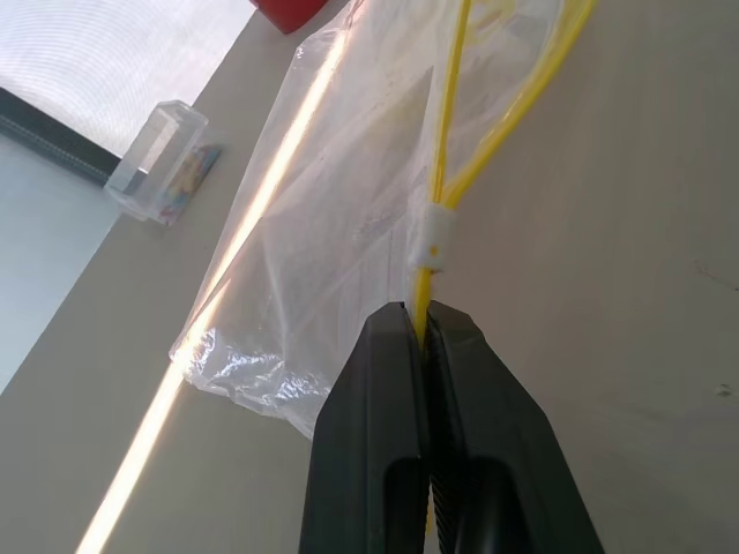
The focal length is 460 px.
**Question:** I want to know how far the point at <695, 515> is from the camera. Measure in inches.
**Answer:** The point at <695, 515> is at a depth of 3.2 in.

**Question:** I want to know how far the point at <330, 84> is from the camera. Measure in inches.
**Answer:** The point at <330, 84> is at a depth of 10.6 in.

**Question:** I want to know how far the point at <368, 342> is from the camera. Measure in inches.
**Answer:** The point at <368, 342> is at a depth of 3.0 in.

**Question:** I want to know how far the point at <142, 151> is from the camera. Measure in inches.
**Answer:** The point at <142, 151> is at a depth of 18.0 in.

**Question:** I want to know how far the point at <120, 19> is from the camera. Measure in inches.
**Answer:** The point at <120, 19> is at a depth of 27.3 in.

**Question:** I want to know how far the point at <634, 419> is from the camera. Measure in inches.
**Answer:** The point at <634, 419> is at a depth of 3.7 in.

